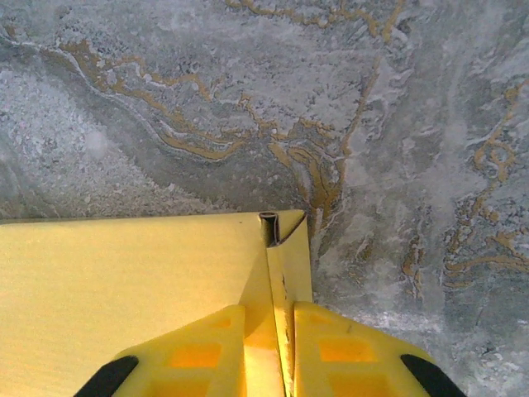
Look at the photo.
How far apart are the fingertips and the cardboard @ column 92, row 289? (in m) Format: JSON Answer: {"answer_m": 0.068}
